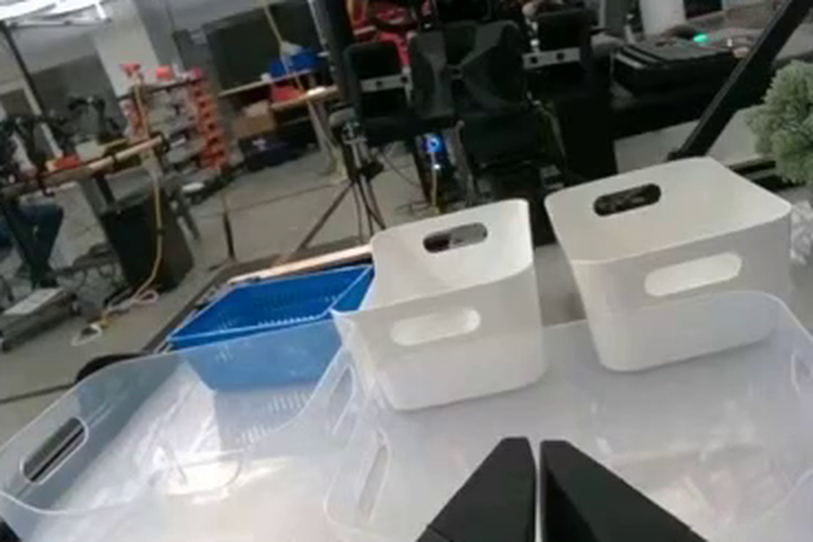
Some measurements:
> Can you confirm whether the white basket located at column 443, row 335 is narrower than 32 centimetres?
yes
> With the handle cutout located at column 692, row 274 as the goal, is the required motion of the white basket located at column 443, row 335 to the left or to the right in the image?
right
